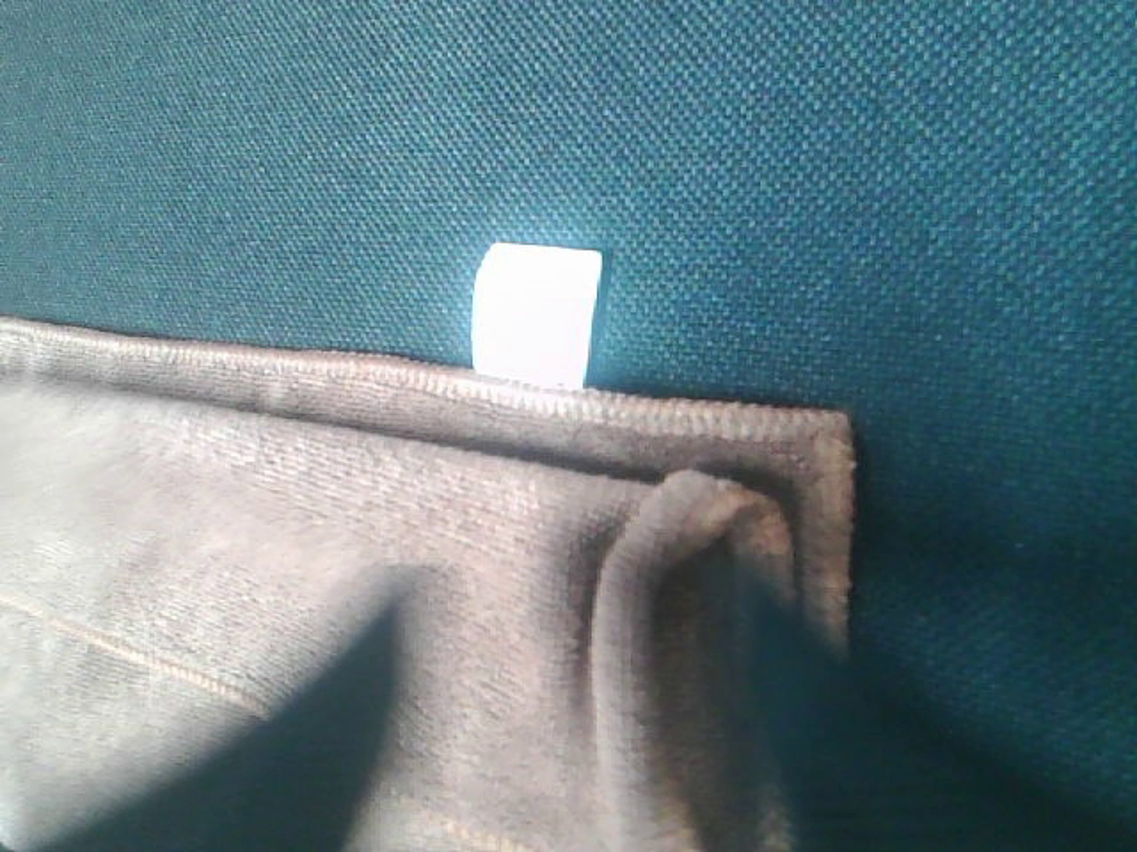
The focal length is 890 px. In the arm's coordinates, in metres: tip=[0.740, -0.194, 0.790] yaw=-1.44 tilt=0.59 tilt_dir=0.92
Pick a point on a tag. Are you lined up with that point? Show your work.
Tag: at (539, 313)
Where the gripper would land: (601, 610)
Offset right in the image ≈ -0.021 m
Offset up in the image ≈ 0.048 m
Image right, in the arm's axes = (cos(yaw), sin(yaw)) = (cos(-1.44), sin(-1.44)) = (0.130, -0.991)
Image up, in the arm's axes = (-sin(yaw), cos(yaw)) = (0.991, 0.130)
Move = offset right * image right + offset up * image up = -0.021 * (0.130, -0.991) + 0.048 * (0.991, 0.130) = (0.045, 0.027) m
Target = tip + move = (0.740, -0.194) + (0.045, 0.027) = (0.785, -0.167) m
Length of the move = sqrt(0.045^2 + 0.027^2) = 0.052 m
Lined up (within 0.02 m)? 0.052 >= 0.02, so no
